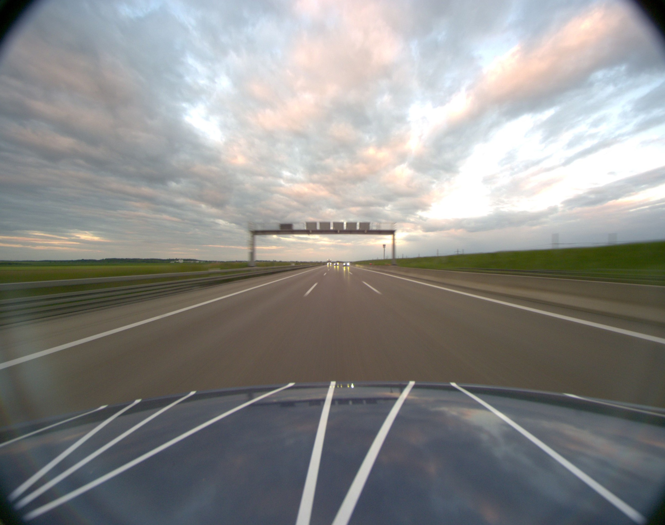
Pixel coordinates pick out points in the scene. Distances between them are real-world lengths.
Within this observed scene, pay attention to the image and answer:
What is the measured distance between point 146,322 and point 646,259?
39.7 metres

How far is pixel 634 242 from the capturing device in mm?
26271

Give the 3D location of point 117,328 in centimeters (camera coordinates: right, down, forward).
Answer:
(-594, 174, 643)

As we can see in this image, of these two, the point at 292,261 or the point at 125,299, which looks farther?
the point at 292,261

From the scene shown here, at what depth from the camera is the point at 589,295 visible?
6.42 meters

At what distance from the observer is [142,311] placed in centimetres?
888

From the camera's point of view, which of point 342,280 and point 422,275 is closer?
point 422,275

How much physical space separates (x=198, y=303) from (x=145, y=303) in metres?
2.57

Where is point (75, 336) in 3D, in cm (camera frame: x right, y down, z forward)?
(-641, 178, 580)

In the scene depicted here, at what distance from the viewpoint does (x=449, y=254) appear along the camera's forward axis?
6753 cm

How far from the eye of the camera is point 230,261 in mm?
28035

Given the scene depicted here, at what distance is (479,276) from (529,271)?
84.9ft

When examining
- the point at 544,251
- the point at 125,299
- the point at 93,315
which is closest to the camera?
the point at 93,315

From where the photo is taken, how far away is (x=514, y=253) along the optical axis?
4233 centimetres

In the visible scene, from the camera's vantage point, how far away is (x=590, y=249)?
29780 mm

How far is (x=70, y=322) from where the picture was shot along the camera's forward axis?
7329 millimetres

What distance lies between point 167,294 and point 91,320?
183 inches

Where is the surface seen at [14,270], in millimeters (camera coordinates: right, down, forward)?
(-12406, 207, 9077)

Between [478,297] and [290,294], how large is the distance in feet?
29.5

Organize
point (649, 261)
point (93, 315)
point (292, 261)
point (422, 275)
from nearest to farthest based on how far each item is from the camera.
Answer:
point (93, 315)
point (422, 275)
point (649, 261)
point (292, 261)

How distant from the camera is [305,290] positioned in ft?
46.7

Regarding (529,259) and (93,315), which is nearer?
(93,315)

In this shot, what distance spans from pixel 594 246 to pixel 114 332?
158 feet
